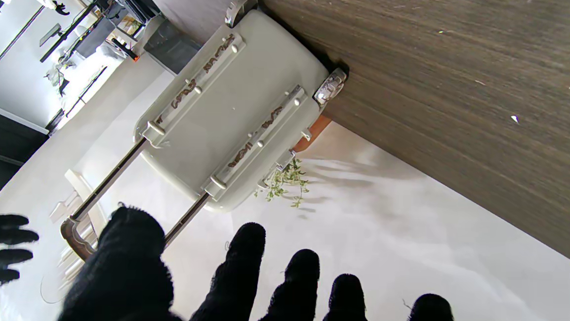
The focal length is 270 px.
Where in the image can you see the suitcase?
(235, 113)

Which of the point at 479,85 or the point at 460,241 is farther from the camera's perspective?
the point at 460,241

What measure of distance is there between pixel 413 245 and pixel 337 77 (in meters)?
0.27

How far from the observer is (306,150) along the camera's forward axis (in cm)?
53.6

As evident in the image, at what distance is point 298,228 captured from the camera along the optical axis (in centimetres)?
47.2

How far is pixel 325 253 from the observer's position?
0.44m

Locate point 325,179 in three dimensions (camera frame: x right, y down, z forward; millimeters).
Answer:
(73, 36, 498)

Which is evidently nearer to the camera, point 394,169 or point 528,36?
point 528,36

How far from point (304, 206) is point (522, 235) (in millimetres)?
310

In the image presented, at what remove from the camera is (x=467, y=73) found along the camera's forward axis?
24.4cm

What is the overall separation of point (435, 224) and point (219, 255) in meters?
0.38

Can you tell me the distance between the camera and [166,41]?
93.4 centimetres

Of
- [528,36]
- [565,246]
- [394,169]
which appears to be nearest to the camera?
[528,36]

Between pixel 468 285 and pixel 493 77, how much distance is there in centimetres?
27.7

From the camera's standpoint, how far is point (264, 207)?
1.689 ft

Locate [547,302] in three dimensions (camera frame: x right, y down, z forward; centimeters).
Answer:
(32.0, 17.2, 32.2)

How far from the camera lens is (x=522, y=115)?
0.24 metres

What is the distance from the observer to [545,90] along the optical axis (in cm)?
20.7
